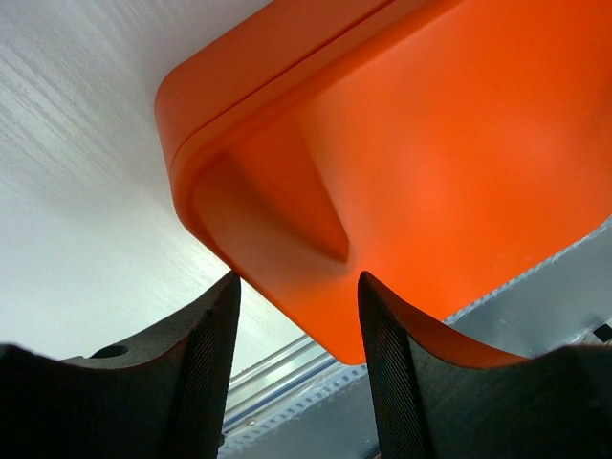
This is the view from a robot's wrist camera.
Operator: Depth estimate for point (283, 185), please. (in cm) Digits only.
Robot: 12
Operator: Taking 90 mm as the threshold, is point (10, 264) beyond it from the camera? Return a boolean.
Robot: True
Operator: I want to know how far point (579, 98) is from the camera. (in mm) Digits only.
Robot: 139
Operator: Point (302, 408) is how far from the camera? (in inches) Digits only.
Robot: 16
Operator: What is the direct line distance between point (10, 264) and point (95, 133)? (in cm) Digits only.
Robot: 8
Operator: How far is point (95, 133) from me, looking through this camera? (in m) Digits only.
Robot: 0.15
